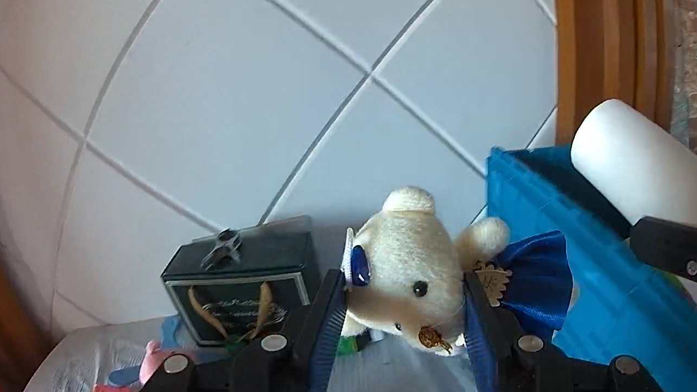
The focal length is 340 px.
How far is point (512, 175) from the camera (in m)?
0.460
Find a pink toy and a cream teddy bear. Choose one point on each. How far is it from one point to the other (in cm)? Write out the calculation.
Pink toy: pixel (152, 355), depth ≈ 38.4 cm
Cream teddy bear: pixel (404, 267), depth ≈ 10.4 cm
Gap across the image ≈ 46.0 cm
Depth gap = 38.4 − 10.4 = 28.0 cm
Straight-line distance = √(gap across the image² + depth gap²) = √(46.0² + 28.0²) = 53.9 cm
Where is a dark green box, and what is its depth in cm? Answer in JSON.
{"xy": [277, 257], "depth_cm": 50.6}
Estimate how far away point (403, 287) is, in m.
0.103
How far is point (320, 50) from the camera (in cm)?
54.3
